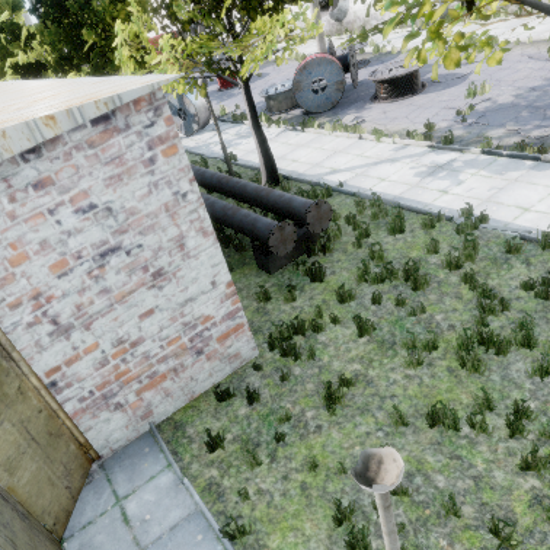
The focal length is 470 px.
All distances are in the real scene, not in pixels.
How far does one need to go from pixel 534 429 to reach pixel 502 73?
15468 mm

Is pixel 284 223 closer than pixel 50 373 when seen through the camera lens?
No

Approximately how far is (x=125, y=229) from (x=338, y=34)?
3030 cm

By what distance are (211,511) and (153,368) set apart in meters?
2.49

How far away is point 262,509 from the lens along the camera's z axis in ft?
20.4

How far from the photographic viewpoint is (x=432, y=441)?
21.6ft

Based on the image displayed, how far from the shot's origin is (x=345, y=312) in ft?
30.8

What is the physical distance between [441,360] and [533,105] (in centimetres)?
1080

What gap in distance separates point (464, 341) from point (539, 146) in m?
7.21

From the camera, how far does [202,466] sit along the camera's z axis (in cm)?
704

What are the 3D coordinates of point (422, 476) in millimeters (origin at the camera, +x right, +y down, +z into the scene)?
(1925, 2698, 6190)

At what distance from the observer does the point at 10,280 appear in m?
5.84

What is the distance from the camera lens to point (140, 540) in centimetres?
620

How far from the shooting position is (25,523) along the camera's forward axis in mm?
5470

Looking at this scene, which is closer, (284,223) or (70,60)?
(284,223)

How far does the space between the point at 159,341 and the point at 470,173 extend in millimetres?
9285

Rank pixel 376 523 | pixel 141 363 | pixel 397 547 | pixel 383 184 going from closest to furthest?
1. pixel 397 547
2. pixel 376 523
3. pixel 141 363
4. pixel 383 184

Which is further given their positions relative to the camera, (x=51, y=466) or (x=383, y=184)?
(x=383, y=184)

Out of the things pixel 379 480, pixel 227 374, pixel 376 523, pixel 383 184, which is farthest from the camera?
pixel 383 184

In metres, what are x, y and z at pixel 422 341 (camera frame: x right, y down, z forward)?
(2.38, 1.14, 7.93)

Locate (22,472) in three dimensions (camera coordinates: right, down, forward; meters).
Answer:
(-3.51, 2.75, 5.88)

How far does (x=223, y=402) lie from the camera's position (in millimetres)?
8089

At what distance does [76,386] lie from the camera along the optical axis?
270 inches
